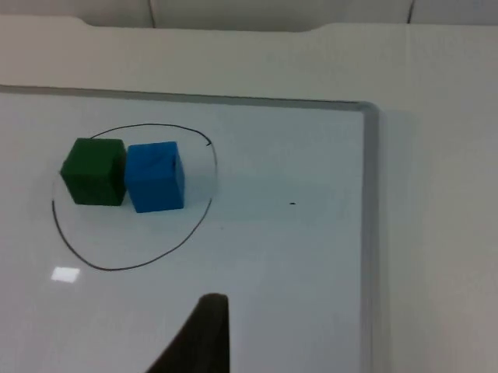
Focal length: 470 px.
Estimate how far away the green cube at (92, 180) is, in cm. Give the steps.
True size ≈ 6.7 cm
Edge pixels: (92, 139), (92, 204)
Size in pixels = 204 − 139 = 65 px
Distance from the camera = focal length × true size / size in pixels = 470 × 6.7 / 65 = 48.4 cm
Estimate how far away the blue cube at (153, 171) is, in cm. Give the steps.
True size ≈ 6.7 cm
Edge pixels: (151, 144), (157, 210)
Size in pixels = √((157 − 151)² + (210 − 144)²) = 66 px
Distance from the camera = focal length × true size / size in pixels = 470 × 6.7 / 66 = 47.7 cm
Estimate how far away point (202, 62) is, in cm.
66.7
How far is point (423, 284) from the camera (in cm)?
41.7
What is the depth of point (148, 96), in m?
0.616
